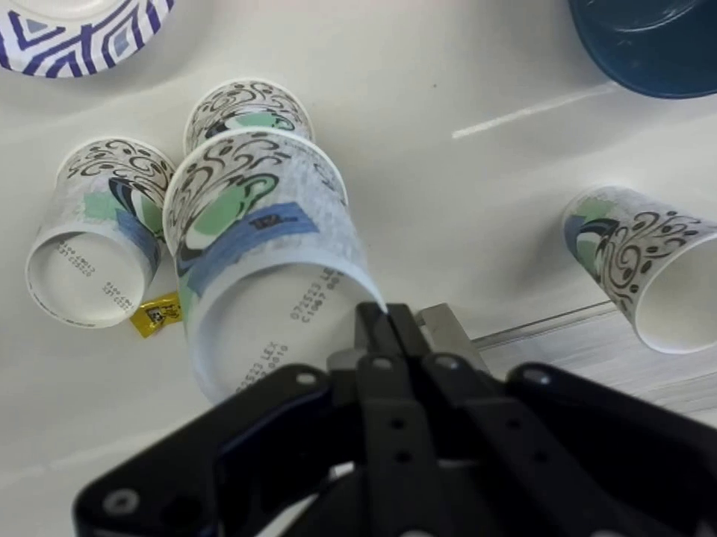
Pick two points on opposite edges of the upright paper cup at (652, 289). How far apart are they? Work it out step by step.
Physical span ≈ 8.4 cm
Edges: (637, 335), (680, 210)
Span in the image = sqrt((680 - 637)^2 + (335 - 210)^2) = 132 px
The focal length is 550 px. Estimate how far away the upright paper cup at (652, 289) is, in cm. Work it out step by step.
Distance from the camera = focal length * physical span / span in the image = 550 * 8.4 / 132 = 35.0 cm
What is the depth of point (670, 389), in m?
0.41
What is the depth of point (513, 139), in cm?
39.0
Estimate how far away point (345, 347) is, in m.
0.17
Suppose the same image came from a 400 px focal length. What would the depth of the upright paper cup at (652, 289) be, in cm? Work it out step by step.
Distance from the camera = focal length * physical span / span in the image = 400 * 8.4 / 132 = 25.5 cm
